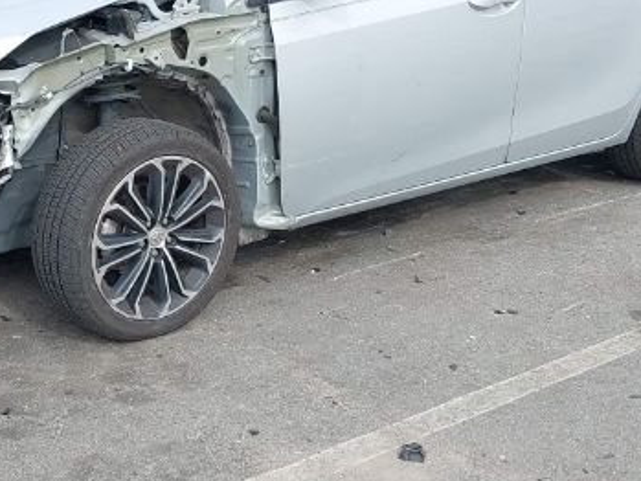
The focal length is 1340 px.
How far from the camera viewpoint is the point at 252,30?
464cm

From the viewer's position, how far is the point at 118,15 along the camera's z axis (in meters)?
4.38

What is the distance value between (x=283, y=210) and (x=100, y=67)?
3.08 ft

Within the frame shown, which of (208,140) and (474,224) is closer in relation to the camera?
(208,140)

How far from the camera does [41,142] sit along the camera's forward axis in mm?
4423

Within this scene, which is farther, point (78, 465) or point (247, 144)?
point (247, 144)

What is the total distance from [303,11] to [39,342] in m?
1.49

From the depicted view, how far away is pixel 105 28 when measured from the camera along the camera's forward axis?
4.40 meters

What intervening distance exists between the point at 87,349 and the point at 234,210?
2.32 ft

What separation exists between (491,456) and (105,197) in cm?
143

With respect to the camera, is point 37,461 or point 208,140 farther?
point 208,140

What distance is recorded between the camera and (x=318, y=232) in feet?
19.0

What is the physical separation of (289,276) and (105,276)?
1.00 m

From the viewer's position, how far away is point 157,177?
4.45 meters

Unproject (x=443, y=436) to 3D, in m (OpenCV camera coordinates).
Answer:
(0.36, 0.58, 4.11)

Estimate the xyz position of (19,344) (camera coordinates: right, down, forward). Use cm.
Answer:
(-103, 36, 452)

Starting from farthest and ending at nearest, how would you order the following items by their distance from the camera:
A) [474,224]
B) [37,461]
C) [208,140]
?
1. [474,224]
2. [208,140]
3. [37,461]

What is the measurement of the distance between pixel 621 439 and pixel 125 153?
1.76 meters

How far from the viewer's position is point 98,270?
4352 millimetres

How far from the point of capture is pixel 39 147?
4.42m

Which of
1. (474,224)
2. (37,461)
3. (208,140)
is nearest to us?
(37,461)

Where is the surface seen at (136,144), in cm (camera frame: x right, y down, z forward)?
(-60, -31, 432)

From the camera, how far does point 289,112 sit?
186 inches
